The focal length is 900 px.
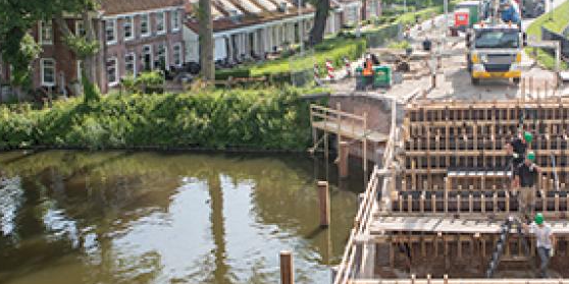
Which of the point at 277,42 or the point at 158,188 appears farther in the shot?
the point at 277,42

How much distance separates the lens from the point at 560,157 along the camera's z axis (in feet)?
87.9

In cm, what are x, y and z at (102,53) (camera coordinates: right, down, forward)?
(-947, -466, 4940)

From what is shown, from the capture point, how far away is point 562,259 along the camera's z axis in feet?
74.5

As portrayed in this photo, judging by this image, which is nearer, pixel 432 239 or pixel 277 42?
pixel 432 239

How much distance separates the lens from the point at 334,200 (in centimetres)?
3444

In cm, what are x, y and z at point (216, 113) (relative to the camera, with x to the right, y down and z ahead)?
(-318, -135, 4394)

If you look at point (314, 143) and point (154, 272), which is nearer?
point (154, 272)

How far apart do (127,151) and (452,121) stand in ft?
62.8

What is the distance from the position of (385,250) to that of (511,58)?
1645 cm

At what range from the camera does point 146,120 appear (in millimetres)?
44889

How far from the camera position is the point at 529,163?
22.6 metres

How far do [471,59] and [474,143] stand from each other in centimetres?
1266

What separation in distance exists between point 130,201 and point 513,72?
662 inches

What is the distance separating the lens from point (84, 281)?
26.9 metres

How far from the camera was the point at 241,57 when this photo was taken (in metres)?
61.5

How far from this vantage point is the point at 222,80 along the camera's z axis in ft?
160

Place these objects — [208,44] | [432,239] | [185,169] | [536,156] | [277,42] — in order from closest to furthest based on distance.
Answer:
[432,239], [536,156], [185,169], [208,44], [277,42]

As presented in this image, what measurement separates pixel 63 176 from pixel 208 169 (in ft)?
20.0

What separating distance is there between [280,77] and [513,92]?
46.1ft

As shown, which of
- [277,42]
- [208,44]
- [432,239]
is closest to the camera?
[432,239]

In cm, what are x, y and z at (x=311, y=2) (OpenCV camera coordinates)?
(182, -919, 5989)

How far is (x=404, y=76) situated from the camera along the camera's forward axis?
144 ft
